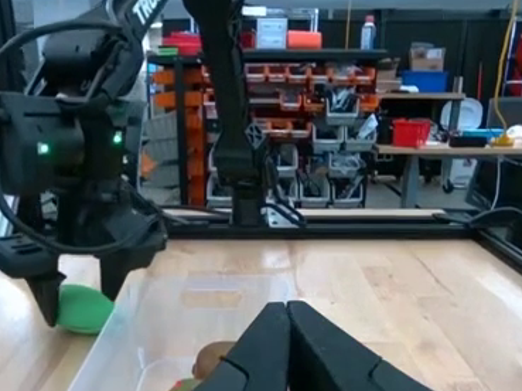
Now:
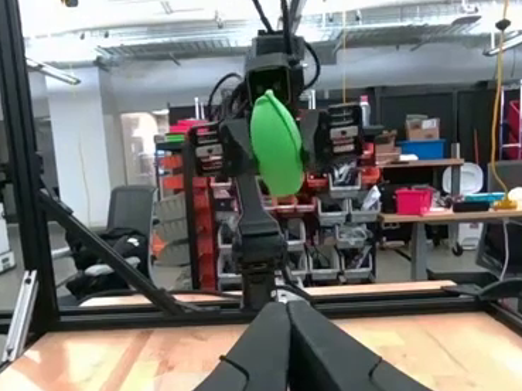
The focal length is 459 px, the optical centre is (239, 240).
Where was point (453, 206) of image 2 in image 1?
[450, 140]
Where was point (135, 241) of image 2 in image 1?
[124, 159]
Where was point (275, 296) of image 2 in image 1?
[264, 214]
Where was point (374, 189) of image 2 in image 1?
[371, 117]
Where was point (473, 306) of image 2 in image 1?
[462, 234]
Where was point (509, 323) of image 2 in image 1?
[497, 251]
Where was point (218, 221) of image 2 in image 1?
[210, 143]
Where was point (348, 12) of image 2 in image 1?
out of view
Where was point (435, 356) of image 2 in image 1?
[420, 278]
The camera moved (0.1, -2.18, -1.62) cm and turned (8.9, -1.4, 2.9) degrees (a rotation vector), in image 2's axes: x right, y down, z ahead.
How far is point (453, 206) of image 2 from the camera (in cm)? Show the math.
Same point in image 1: (450, 140)
Lens distortion: small
Without the rotation = (450, 140) rotated by (-8.9, 1.4, -2.9) degrees = (455, 201)
Shift in y = 201 - 206 = -5 px, too small to triangulate
Depth by eye ≈ 231.0 cm
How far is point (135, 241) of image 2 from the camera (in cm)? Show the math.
Same point in image 1: (124, 159)
Lens distortion: small
Without the rotation = (124, 159) rotated by (-8.9, 1.4, -2.9) degrees = (135, 237)
Shift in y = 237 - 241 = -4 px, too small to triangulate
Depth by eye ≈ 212.4 cm
